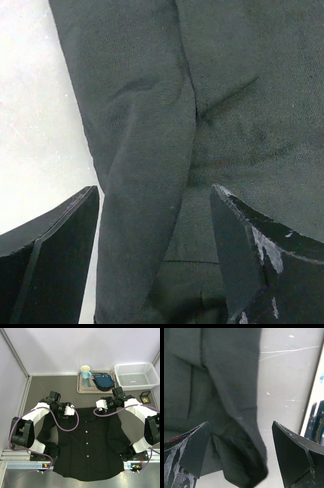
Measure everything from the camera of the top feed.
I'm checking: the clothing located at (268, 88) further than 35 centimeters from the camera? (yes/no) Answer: No.
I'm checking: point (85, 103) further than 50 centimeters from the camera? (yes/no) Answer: No.
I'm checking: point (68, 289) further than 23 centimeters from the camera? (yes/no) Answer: No.
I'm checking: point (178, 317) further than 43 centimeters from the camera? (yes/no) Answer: No.
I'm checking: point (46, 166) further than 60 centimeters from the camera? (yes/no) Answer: No.
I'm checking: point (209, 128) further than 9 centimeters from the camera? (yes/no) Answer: Yes.
